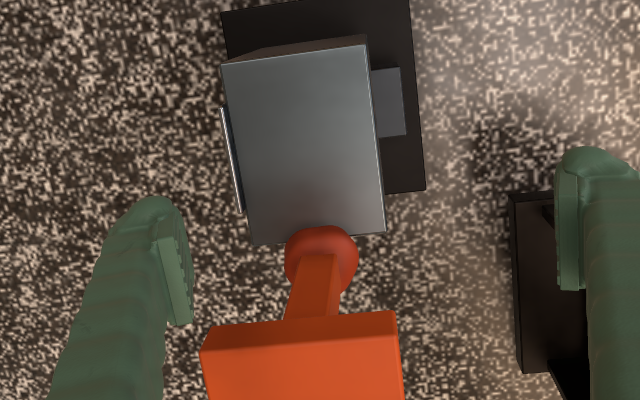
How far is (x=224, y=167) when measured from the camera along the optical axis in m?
0.616

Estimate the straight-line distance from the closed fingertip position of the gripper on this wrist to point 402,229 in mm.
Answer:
395

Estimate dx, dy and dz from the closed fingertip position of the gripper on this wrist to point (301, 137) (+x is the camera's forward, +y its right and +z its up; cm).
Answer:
(14.1, -2.9, 4.7)

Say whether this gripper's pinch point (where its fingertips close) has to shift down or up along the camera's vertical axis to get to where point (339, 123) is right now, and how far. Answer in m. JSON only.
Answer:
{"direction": "up", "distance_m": 0.055}

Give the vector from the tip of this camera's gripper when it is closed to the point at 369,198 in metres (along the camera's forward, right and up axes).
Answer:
(0.149, 0.014, 0.009)

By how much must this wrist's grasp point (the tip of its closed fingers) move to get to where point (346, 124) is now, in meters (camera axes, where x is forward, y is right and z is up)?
(0.136, -0.001, 0.055)

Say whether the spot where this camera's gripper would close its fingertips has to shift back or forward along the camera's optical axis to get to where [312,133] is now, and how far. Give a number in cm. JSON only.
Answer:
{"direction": "forward", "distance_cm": 13.9}

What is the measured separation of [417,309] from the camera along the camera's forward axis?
2.122ft

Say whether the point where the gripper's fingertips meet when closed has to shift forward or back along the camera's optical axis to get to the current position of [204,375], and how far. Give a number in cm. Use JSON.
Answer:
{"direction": "forward", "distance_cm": 4.2}

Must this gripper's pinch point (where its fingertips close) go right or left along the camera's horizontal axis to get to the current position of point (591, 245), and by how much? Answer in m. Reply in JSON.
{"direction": "right", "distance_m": 0.052}

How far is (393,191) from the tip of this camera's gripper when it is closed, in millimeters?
355

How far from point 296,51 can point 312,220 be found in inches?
4.18

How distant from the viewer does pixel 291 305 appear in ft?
1.036

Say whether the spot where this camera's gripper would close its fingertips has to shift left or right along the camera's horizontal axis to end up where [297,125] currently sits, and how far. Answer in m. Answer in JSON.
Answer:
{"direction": "left", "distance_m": 0.031}

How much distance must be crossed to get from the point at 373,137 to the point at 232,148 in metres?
0.088

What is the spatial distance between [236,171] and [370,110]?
9.2 cm

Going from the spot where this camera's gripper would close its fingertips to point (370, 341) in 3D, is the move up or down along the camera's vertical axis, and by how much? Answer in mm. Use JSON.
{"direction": "down", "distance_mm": 53}

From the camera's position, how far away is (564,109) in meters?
0.573

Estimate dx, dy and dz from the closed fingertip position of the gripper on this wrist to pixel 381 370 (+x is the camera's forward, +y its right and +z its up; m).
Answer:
(0.034, 0.010, -0.067)

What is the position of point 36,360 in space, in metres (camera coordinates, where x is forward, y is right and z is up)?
(0.703, -0.330, -0.187)
